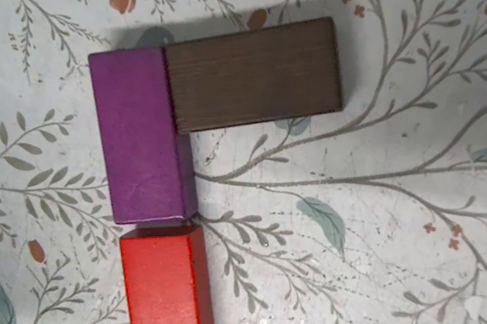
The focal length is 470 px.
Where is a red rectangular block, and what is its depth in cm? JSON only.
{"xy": [161, 254], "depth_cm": 17.9}
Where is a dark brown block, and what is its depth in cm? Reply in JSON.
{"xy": [264, 75], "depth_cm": 16.3}
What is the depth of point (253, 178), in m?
0.18
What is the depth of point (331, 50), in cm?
15.8
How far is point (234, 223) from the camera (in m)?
0.19
